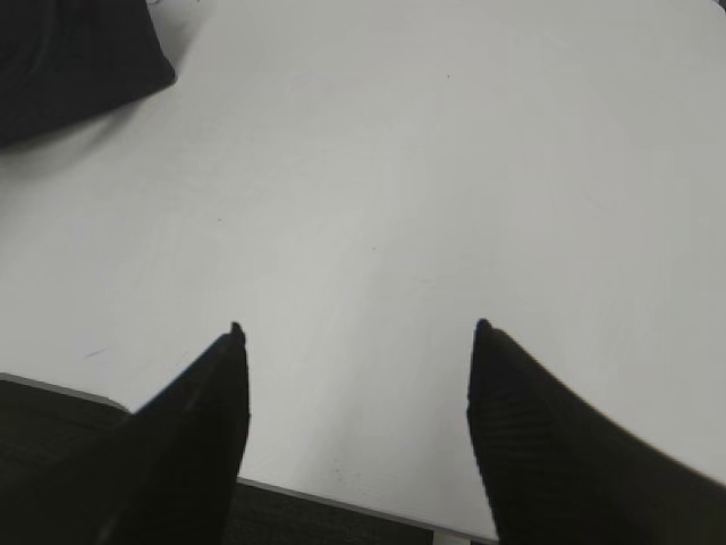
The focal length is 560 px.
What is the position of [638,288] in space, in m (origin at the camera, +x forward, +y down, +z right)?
(0.407, 0.027, 0.198)

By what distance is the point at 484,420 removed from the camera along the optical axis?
11.0 centimetres

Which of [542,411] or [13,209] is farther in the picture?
[13,209]

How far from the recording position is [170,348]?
35.7cm

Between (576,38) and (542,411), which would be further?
(576,38)

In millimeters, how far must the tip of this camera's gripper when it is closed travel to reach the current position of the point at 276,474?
229

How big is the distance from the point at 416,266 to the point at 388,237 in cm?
3.2

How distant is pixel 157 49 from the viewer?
470 millimetres

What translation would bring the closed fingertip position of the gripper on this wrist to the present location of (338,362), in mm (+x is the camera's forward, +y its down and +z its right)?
(239, 46, -16)

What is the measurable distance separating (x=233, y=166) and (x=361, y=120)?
0.389ft

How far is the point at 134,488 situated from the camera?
0.066m

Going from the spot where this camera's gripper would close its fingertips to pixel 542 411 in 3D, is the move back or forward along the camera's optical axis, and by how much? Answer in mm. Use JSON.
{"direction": "back", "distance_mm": 35}

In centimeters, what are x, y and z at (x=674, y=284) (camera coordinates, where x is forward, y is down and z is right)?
(41.2, 2.4, 22.7)

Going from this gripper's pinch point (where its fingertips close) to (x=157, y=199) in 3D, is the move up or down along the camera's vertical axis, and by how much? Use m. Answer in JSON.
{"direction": "up", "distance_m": 0.065}

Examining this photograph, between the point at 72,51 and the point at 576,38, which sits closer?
the point at 72,51

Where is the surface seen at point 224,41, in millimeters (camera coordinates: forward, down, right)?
(529, -199, -134)

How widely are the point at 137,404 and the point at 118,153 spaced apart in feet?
0.685

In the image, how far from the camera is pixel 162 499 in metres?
0.070

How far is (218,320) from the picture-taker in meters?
0.370

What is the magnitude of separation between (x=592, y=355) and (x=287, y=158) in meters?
0.272

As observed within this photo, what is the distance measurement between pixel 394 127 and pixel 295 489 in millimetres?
301

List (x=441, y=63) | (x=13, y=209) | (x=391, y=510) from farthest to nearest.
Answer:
1. (x=441, y=63)
2. (x=13, y=209)
3. (x=391, y=510)

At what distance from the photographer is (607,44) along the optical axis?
570mm

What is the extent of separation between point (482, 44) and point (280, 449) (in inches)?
16.84

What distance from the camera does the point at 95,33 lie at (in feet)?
1.393

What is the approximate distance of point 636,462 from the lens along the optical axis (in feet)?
0.239

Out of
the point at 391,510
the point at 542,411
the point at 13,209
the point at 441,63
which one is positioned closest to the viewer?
the point at 542,411
